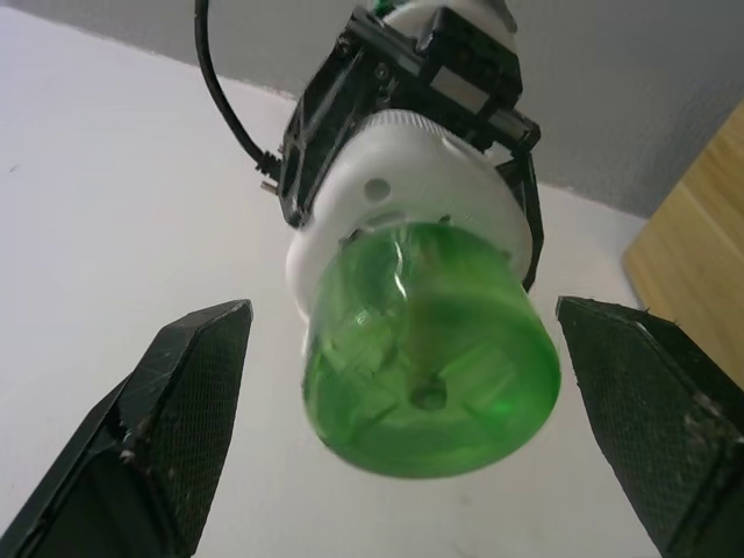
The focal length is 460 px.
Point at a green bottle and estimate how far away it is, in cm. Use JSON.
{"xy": [433, 374], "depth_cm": 9.1}
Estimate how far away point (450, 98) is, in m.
0.147
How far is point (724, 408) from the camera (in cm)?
6.0
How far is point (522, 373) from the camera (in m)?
0.092
